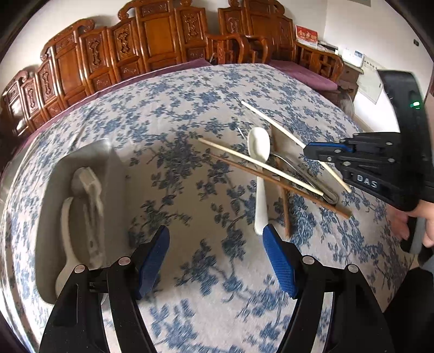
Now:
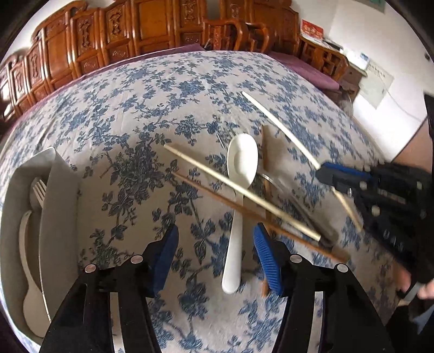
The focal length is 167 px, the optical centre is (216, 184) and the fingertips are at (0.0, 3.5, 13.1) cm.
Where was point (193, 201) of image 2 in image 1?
[226, 174]
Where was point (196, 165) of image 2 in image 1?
[225, 150]
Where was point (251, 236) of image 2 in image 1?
[271, 194]
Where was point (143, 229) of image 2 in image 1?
[189, 195]
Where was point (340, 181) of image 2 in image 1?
[321, 153]
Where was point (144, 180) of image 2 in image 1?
[186, 163]
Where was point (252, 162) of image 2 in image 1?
[266, 145]
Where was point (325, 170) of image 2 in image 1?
[309, 147]
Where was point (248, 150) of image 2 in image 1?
[262, 137]
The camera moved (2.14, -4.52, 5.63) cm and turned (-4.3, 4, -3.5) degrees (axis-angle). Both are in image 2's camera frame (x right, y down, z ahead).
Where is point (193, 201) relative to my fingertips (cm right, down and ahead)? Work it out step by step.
Match in image 1: (226, 174)
Lens distortion: small
Without the rotation = (226, 174) rotated by (4.3, -4, 3.5) degrees = (215, 162)
Disparity in y = 162 - 201 = -39 px
Pixels from centre = 162 - 184 = -22 px
Depth = (focal length × move down - pixels from centre × move ahead) / disparity = (167 × (-4.52) - (-22) × 5.63) / (-39) = (-754.84 - (-123.86)) / (-39) = -630.98 / (-39) = 16.2 cm
Right of the camera = (x - centre x) × depth / focal length = (193 - 216) × 16.2 / 167 = -2.2 cm
Down from the camera = (y - centre y) × depth / focal length = (201 - 184) × 16.2 / 167 = 1.6 cm
From the fingertips = (right, down, depth) - fingertips = (-2.2, 1.6, 16.2) - (0.0, 3.5, 13.1) = (-2.2, -1.9, 3.1) cm
Would the fingertips close on that exact spot? no
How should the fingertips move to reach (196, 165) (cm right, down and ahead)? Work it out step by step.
Match in image 1: (225, 150)
Lens distortion: small
Without the rotation = (225, 150) rotated by (4.3, -4, 3.5) degrees = (216, 137)
Disparity in y = 137 - 165 = -28 px
Pixels from centre = 137 - 184 = -47 px
Depth = (focal length × move down - pixels from centre × move ahead) / disparity = (167 × (-4.52) - (-47) × 5.63) / (-28) = (-754.84 - (-264.61)) / (-28) = -490.23 / (-28) = 17.5 cm
Right of the camera = (x - centre x) × depth / focal length = (196 - 216) × 17.5 / 167 = -2.1 cm
Down from the camera = (y - centre y) × depth / focal length = (165 - 184) × 17.5 / 167 = -2.0 cm
From the fingertips = (right, down, depth) - fingertips = (-2.1, -2.0, 17.5) - (0.0, 3.5, 13.1) = (-2.1, -5.5, 4.4) cm
Would the fingertips close on that exact spot? no
